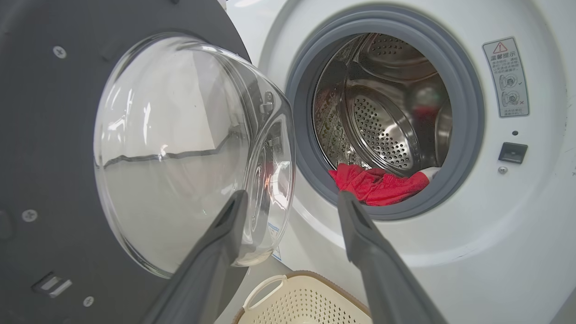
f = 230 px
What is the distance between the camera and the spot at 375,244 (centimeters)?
7.0
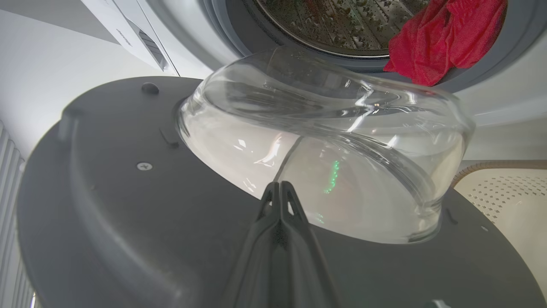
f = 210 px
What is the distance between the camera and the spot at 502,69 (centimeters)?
21.3
